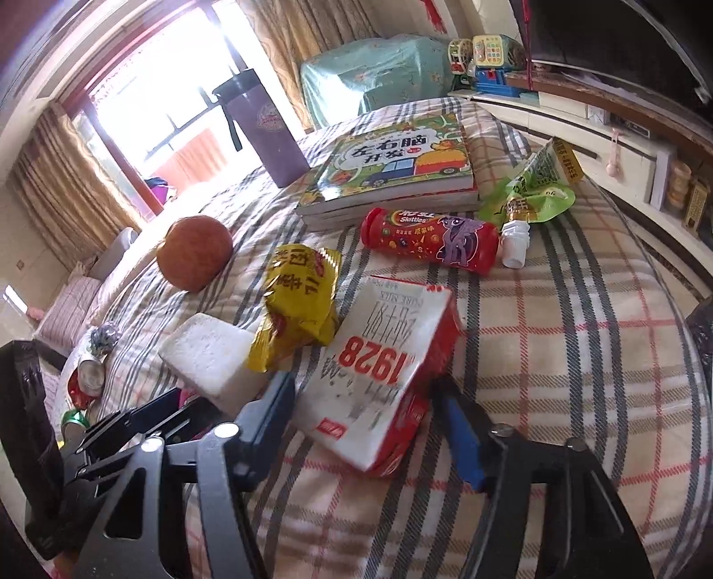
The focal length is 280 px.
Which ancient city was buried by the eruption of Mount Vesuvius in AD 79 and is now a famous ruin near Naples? Pompeii
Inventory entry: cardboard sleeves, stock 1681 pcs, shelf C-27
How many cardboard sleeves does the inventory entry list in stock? The entry lists 1681 pcs in stock.
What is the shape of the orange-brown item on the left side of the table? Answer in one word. Round
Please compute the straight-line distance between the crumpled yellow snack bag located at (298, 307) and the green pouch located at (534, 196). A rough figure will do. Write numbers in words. sixteen centimetres
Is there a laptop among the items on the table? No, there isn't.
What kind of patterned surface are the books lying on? The books are lying on a plaid cloth.
